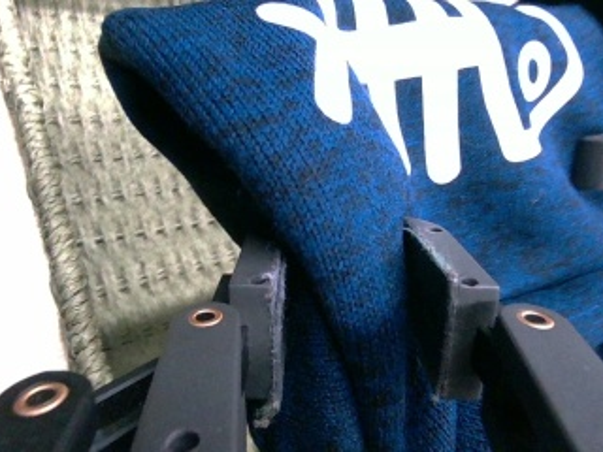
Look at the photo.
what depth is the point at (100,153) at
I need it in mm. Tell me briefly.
237 millimeters, roughly.
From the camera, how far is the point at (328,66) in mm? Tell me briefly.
114 millimeters.
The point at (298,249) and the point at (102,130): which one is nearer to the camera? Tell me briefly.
Should be the point at (298,249).
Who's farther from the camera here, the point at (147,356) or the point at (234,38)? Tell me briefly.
The point at (147,356), it's more distant.
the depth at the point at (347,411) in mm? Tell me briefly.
About 114 millimeters.
